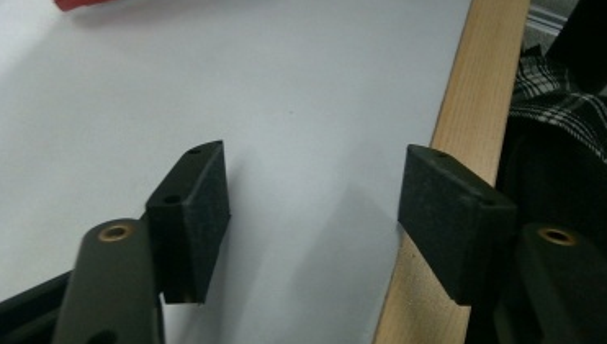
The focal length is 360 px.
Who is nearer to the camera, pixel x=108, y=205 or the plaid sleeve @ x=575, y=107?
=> Pixel x=108, y=205.
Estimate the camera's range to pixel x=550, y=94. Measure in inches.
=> Around 8 inches.
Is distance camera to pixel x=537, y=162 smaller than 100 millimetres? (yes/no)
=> No.
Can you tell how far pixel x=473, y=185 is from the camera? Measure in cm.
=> Around 8 centimetres.
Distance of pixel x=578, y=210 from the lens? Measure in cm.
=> Around 17 centimetres.
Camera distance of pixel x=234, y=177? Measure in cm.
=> Around 11 centimetres.
